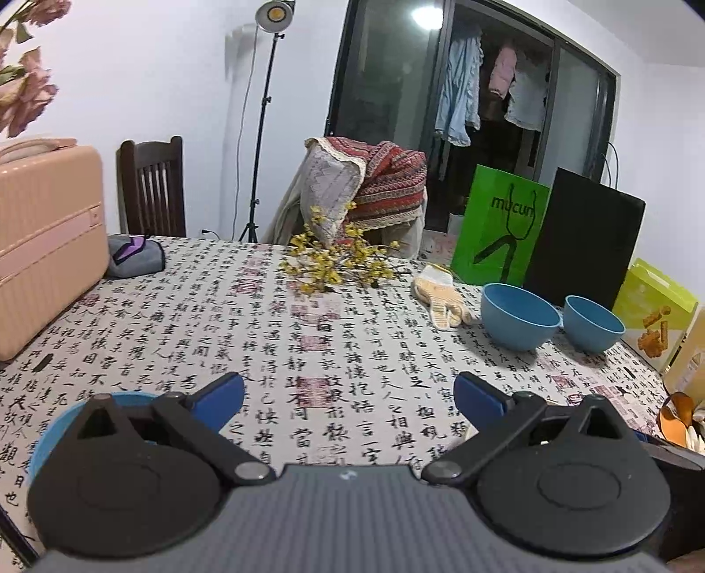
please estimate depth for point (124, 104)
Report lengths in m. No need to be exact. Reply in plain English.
Point (124, 104) sits 0.62 m from the camera.
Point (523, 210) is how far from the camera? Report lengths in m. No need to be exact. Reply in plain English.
Point (523, 210) appears at a camera distance of 0.66 m.
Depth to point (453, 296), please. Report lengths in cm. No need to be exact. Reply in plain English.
From the viewpoint of this photo, point (453, 296) is 61 cm away.
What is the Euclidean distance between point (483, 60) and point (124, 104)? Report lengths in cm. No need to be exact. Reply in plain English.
Taking depth into account, point (483, 60) and point (124, 104) are 282 cm apart.
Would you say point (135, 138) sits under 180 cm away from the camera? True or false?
true
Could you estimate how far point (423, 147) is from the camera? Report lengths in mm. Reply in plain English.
The z-distance from the camera to point (423, 147) is 2000 mm.
